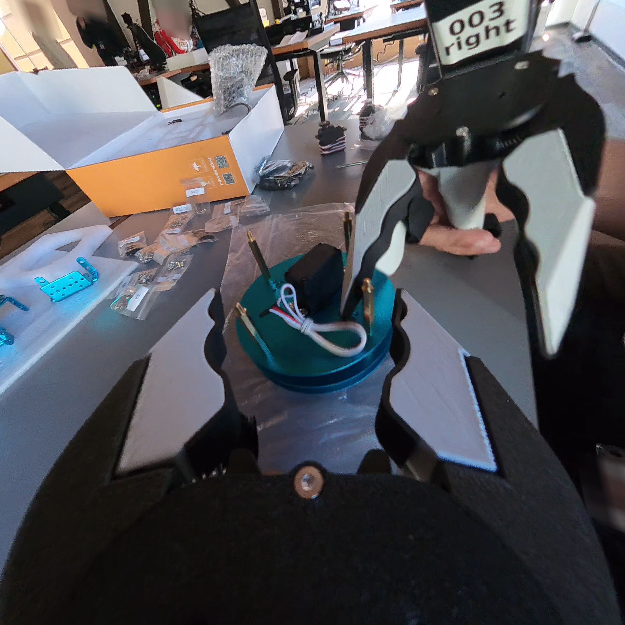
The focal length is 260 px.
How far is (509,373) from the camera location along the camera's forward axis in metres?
0.178

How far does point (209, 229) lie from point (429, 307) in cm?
31.0

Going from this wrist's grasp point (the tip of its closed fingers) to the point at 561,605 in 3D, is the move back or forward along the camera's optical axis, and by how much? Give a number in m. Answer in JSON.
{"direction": "back", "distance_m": 0.112}

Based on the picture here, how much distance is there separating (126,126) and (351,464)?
0.751 m

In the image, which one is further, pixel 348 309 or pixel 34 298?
pixel 34 298

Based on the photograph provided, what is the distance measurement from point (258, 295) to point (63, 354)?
0.755 ft

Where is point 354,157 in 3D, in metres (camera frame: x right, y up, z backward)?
(0.072, 0.267, -0.450)

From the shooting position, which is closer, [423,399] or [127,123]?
[423,399]

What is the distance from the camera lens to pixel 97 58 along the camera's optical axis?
4374 millimetres

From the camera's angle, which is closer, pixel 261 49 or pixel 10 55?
pixel 261 49

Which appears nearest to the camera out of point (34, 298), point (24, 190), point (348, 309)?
point (348, 309)

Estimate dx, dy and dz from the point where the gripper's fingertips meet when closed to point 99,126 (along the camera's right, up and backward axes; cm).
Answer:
(-45.5, 38.3, -40.8)

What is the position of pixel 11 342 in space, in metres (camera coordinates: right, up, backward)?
(-0.331, -0.033, -0.288)

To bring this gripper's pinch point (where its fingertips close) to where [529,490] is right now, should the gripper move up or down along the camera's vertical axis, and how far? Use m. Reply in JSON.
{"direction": "down", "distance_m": 0.051}

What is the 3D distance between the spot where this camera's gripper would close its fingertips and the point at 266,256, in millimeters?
177

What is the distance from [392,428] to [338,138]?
1.680ft

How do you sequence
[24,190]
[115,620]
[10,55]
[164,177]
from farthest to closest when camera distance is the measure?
[10,55] → [24,190] → [164,177] → [115,620]

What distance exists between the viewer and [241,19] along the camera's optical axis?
5.270 feet

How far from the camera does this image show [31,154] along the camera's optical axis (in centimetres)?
40.9

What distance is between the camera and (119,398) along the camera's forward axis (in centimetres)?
7.3

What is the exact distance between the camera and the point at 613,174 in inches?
8.27

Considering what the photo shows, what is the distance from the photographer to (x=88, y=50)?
4324 millimetres

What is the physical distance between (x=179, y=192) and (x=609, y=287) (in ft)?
1.987

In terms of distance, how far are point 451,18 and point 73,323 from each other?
41.0 centimetres

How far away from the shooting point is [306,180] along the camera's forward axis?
42.6 cm

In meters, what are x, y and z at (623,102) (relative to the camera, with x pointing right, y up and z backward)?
(2.386, 1.612, -2.011)

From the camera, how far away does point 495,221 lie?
21.3 centimetres
